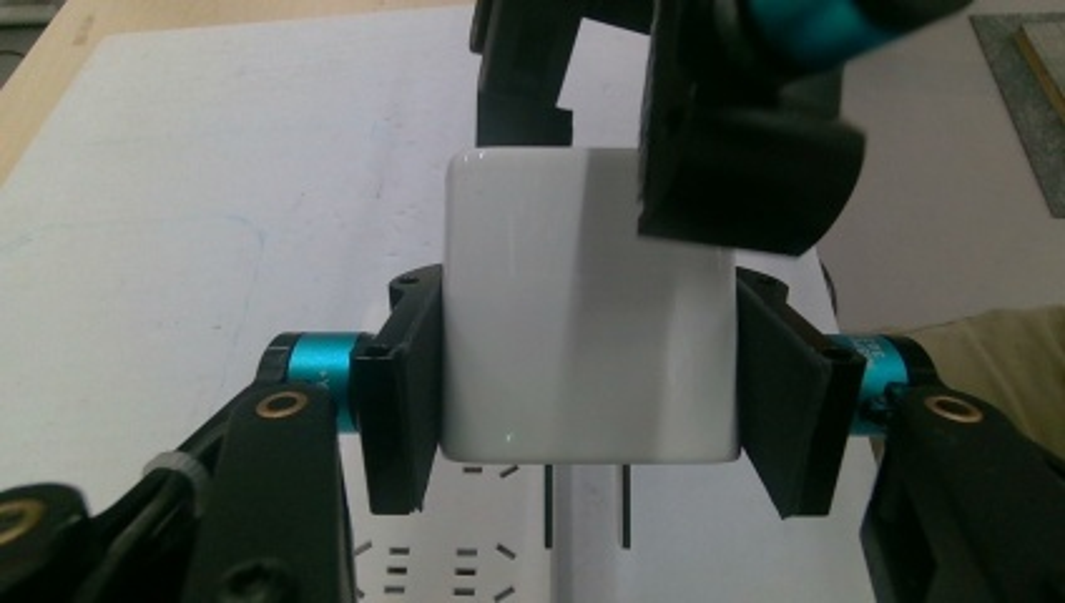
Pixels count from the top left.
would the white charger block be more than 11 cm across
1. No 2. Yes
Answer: 1. No
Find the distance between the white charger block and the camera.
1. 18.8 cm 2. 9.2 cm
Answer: 2. 9.2 cm
